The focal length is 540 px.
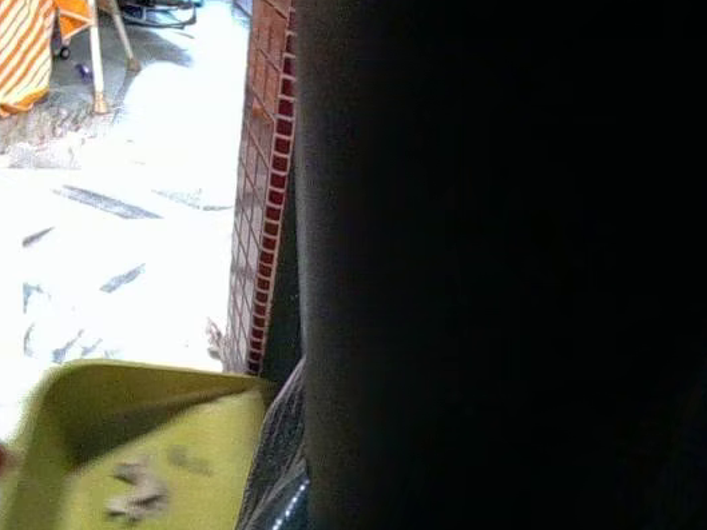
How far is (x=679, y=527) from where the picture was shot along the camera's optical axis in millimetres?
63

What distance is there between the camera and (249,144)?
589 millimetres

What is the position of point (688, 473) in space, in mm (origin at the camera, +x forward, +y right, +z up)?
(60, 38, -24)

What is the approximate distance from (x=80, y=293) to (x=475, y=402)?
4.070ft

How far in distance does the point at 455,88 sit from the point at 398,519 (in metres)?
0.05

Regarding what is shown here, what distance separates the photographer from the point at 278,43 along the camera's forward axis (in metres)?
0.45

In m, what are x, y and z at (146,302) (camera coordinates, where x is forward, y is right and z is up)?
(1.156, -0.440, -0.080)

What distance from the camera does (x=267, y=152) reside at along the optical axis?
50.2cm

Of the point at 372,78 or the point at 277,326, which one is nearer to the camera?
the point at 372,78

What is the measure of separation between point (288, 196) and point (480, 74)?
1.578 feet

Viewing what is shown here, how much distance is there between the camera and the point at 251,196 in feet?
1.92

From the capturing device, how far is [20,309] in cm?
108.6

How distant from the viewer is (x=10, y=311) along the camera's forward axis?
42.33 inches

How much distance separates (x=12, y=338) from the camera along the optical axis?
3.360ft

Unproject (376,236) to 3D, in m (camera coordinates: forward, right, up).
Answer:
(0.056, 0.002, 0.003)

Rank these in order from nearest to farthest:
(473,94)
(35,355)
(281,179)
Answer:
1. (473,94)
2. (281,179)
3. (35,355)

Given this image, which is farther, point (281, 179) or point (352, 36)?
point (281, 179)

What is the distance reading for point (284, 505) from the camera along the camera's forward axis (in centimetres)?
7.2

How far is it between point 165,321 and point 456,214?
1.15 metres

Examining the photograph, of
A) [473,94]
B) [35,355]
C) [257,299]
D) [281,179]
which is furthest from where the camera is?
[35,355]

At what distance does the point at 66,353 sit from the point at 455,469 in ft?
3.63

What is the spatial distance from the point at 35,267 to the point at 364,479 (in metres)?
1.32

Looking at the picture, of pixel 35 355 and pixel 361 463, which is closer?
pixel 361 463
